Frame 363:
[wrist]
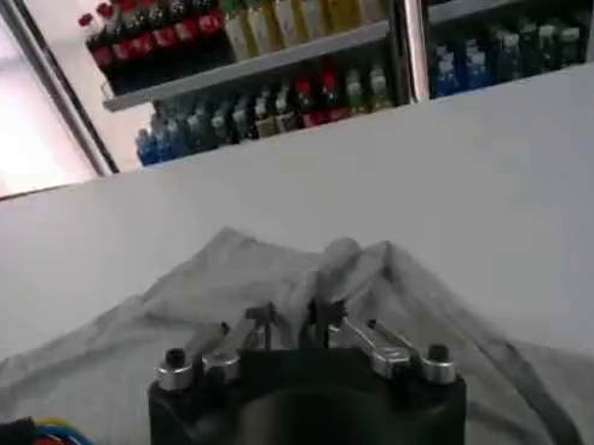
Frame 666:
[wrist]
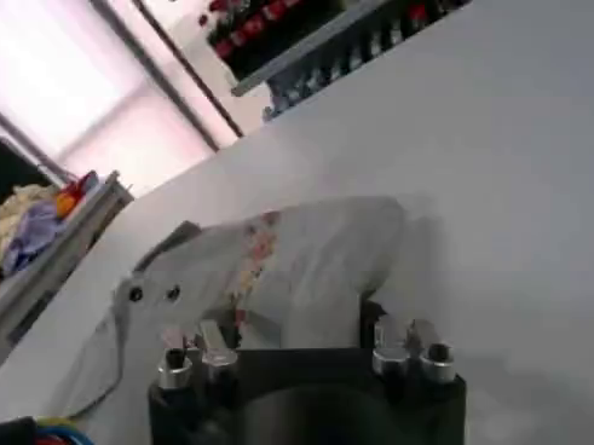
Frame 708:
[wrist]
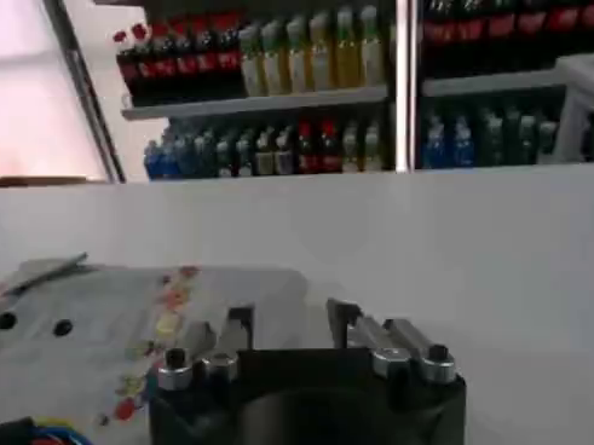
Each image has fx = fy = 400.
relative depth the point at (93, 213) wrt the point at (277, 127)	-0.92 m
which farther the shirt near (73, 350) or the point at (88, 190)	The point at (88, 190)
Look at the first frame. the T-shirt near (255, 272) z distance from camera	0.28 m
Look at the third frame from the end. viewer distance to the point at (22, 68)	1.87 m
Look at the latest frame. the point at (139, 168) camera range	2.19 m
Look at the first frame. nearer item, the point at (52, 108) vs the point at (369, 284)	The point at (369, 284)
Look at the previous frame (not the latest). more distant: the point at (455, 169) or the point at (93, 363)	The point at (93, 363)
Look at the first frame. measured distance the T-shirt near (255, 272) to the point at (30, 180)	2.53 m
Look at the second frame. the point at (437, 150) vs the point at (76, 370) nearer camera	The point at (437, 150)
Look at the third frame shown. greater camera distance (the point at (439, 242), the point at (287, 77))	The point at (287, 77)
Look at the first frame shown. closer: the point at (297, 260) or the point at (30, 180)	The point at (297, 260)
